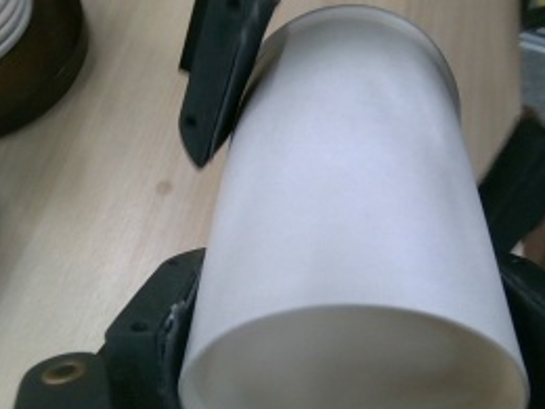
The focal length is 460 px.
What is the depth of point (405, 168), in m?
0.07
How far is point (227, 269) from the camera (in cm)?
6.5
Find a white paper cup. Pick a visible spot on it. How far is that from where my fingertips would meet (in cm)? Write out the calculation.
Where the fingertips would meet: pixel (339, 282), depth ~ 11.4 cm
White paper cup: pixel (353, 382), depth ~ 6.7 cm
Ahead = object depth - fingertip depth = 6.7 - 11.4 = -4.7 cm
Right of the fingertips ~ -0.2 cm
Down from the fingertips ~ 1.2 cm
Total distance = sqrt(ahead**2 + right**2 + down**2) = sqrt((-4.7)**2 + (-0.2)**2 + 1.2**2) = 4.9 cm
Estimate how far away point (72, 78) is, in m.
0.18
